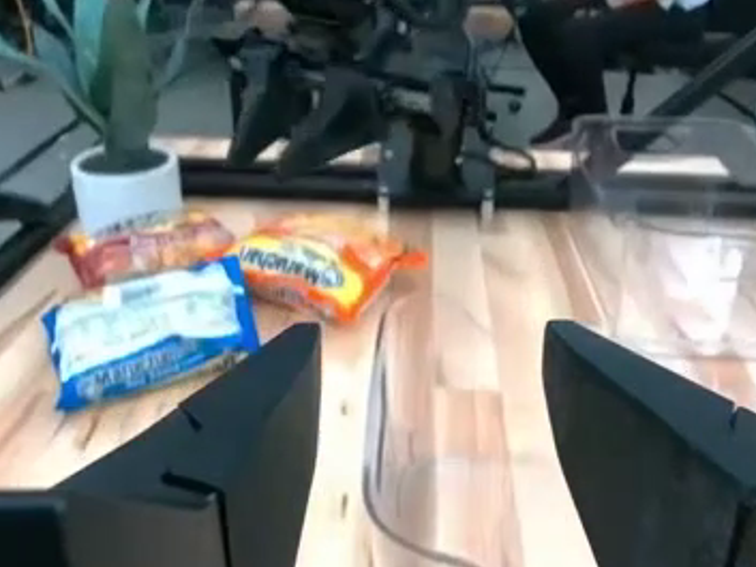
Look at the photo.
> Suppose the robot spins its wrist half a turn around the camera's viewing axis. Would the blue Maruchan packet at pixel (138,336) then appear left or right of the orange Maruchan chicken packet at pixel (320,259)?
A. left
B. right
B
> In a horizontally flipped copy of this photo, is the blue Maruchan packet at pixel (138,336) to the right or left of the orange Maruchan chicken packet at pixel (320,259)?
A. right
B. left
A
